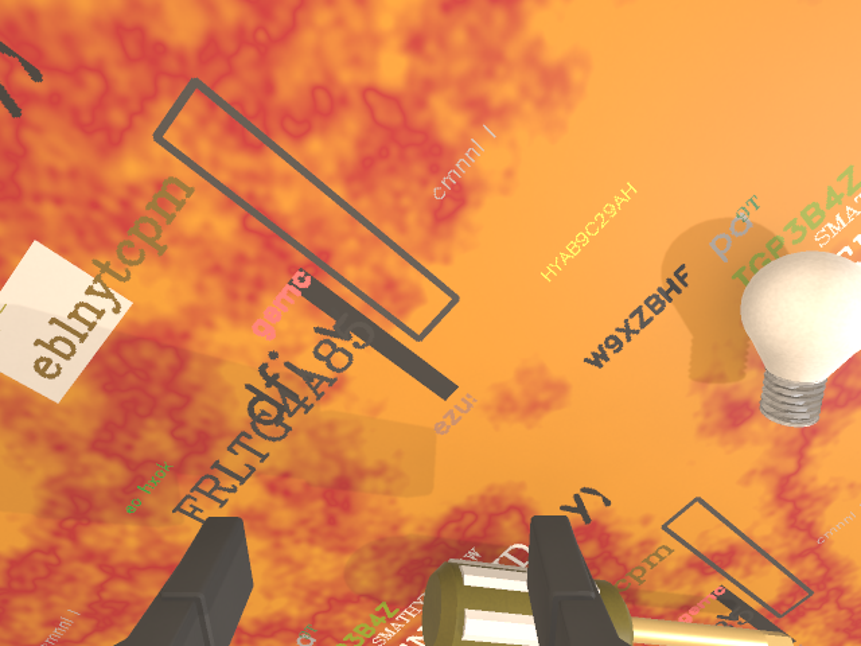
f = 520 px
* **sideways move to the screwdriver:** 28 mm right
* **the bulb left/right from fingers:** 83 mm right
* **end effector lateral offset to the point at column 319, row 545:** 20 mm left
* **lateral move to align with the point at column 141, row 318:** 51 mm left
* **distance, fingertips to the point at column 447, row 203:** 76 mm
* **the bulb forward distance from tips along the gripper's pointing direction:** 7 mm
